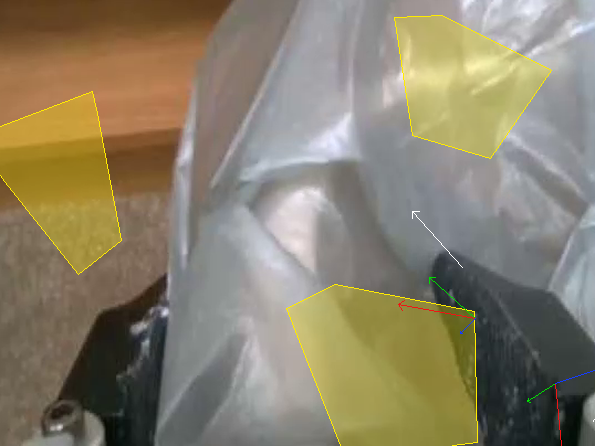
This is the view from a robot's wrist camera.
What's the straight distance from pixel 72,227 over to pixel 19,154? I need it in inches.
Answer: 2.3 inches.
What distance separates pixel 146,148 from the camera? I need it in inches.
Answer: 16.0 inches.
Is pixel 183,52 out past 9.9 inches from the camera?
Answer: Yes.
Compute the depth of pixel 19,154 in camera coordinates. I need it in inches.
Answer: 14.6 inches.
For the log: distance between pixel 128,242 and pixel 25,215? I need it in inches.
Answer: 3.3 inches.
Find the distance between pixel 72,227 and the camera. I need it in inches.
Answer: 16.0 inches.
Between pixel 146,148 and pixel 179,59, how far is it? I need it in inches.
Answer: 2.3 inches.
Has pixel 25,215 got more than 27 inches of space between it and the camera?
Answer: No.
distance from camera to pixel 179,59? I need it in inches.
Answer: 16.3 inches.
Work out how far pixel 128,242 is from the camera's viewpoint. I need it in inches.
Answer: 16.0 inches.
